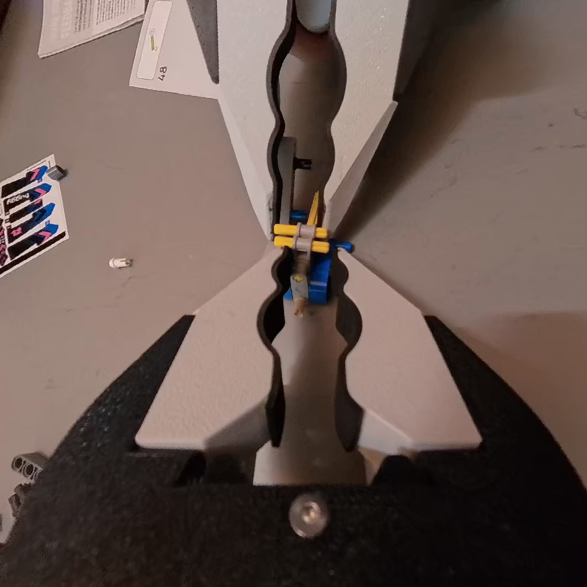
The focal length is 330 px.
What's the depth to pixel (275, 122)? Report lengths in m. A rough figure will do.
Maybe 0.13 m.
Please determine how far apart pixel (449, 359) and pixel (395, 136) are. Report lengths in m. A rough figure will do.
Approximately 0.14 m.
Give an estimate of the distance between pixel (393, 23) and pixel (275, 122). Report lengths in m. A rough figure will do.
About 0.05 m apart.
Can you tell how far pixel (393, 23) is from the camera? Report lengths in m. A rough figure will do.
Approximately 0.11 m.
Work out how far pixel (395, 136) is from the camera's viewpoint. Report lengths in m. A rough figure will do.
The depth is 0.17 m.
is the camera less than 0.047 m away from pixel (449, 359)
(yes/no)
no
